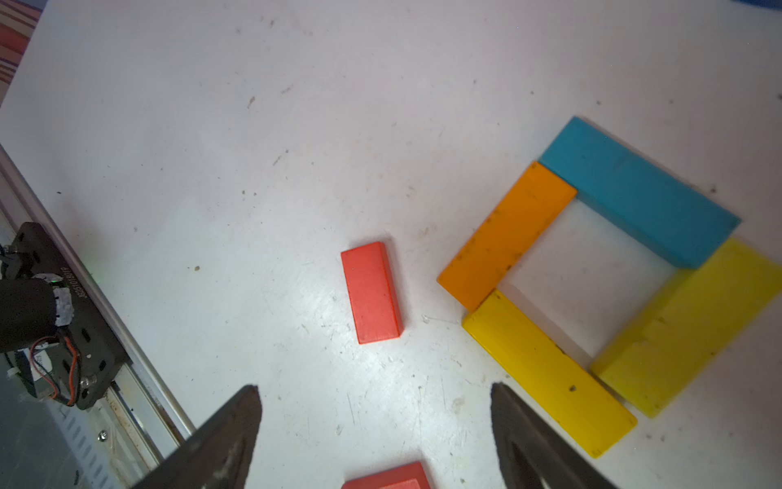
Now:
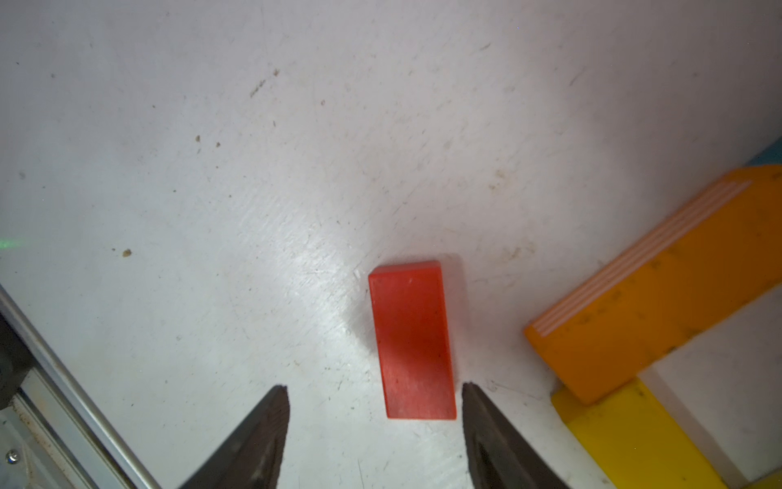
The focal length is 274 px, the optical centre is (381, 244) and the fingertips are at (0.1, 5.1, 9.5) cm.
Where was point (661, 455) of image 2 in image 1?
[520, 336]
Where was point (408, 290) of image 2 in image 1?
[363, 258]
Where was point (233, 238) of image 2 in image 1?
[263, 248]
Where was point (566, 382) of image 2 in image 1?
[459, 300]
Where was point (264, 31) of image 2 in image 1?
[280, 131]
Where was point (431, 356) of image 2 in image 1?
[380, 296]
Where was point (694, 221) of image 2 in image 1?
[504, 195]
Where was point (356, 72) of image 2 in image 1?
[330, 145]
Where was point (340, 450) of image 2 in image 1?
[335, 387]
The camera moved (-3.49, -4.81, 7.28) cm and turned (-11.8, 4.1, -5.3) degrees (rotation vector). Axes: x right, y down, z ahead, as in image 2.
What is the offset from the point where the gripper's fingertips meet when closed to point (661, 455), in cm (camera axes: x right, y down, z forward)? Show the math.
Match in image 1: (520, 336)
Lens distortion: small
Corrected for the turn = (520, 336) rotated by (11.8, -4.1, 5.3) degrees = (484, 285)
Shift in x = 484 − 661 = -177 px
Pixels from centre = 484 − 381 = 103 px
Depth = (focal length × move right − pixels from centre × move ahead) ÷ shift = (274 × (-3.49) − 103 × 7.28) ÷ (-177) = (-956.26 − 749.84) ÷ (-177) = -1706.1 ÷ (-177) = 9.6 cm
Right of the camera ≈ 9.8 cm
Down from the camera ≈ 6.9 cm
Offset = (right, down, depth) − fingertips = (9.8, 6.9, 9.6) − (0.1, 5.1, 9.5) = (9.7, 1.8, 0.1) cm
Between the fingers? no
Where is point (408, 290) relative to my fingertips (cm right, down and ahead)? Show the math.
Match in image 1: (363, 258)
Lens distortion: small
Corrected for the turn = (363, 258) rotated by (11.8, -4.1, 5.3) degrees = (344, 198)
Shift in y = 198 − 290 = -92 px
Pixels from centre = 198 − 244 = -46 px
Depth = (focal length × move down − pixels from centre × move ahead) ÷ shift = (274 × (-4.81) − (-46) × 7.28) ÷ (-92) = (-1317.94 − (-334.88)) ÷ (-92) = -983.06 ÷ (-92) = 10.7 cm
Right of the camera = (x − centre x) × depth ÷ focal length = (408 − 381) × 10.7 ÷ 274 = 1.1 cm
Down from the camera = (y − centre y) × depth ÷ focal length = (290 − 244) × 10.7 ÷ 274 = 1.8 cm
Offset = (right, down, depth) − fingertips = (1.1, 1.8, 10.7) − (0.1, 5.1, 9.5) = (1.0, -3.3, 1.2) cm
Between the fingers? no
